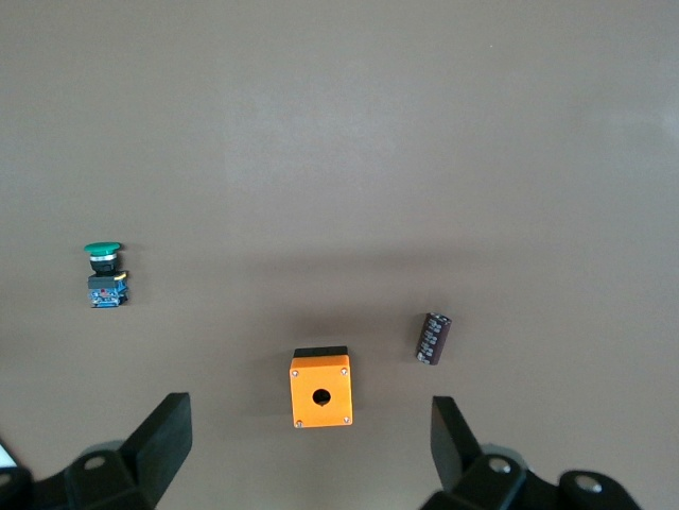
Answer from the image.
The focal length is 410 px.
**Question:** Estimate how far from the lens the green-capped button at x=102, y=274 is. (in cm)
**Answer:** 50.1 cm.

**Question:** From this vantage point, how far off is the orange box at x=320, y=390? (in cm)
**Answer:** 51.1 cm.

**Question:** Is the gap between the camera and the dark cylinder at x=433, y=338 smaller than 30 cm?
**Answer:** No.

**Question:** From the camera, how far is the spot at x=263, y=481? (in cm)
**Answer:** 58.5 cm.

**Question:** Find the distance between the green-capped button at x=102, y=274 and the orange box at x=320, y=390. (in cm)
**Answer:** 30.5 cm.

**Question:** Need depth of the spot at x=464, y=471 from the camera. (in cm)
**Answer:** 11.2 cm.

